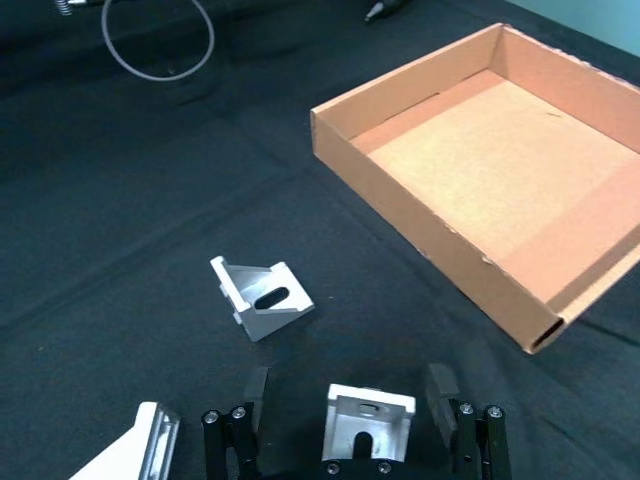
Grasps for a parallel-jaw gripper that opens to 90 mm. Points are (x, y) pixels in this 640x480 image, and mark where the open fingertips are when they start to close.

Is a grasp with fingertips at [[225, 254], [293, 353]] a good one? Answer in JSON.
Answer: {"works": true}

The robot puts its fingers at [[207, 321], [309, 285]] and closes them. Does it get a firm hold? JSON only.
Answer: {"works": true}

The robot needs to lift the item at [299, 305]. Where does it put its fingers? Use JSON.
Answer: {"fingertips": [[235, 248], [282, 362]]}

